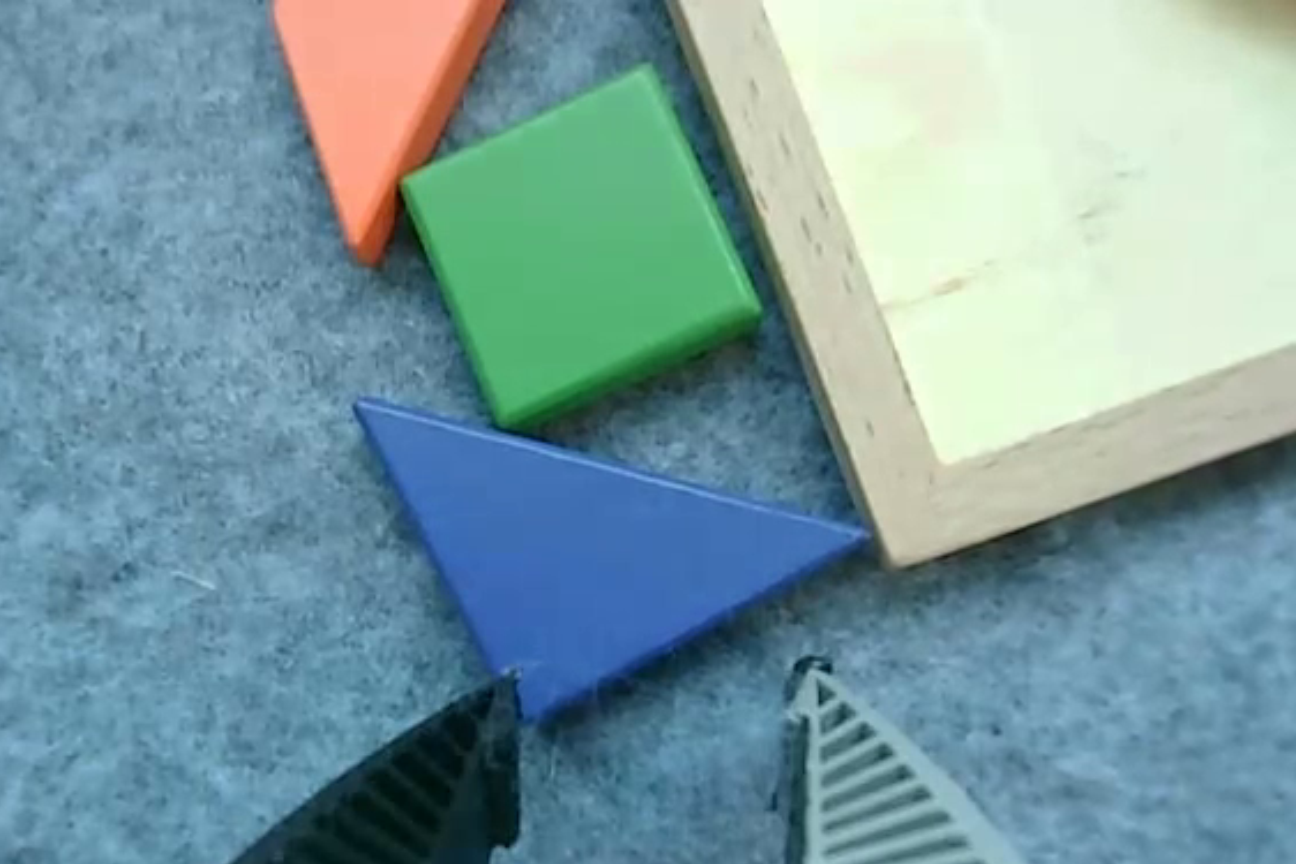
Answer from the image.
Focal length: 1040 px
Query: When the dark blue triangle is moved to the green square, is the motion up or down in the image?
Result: up
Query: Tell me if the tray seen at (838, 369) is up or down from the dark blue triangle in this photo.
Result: up
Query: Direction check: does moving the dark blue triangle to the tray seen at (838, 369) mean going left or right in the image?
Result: right
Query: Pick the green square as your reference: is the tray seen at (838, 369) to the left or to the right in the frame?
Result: right
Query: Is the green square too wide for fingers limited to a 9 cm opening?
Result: no
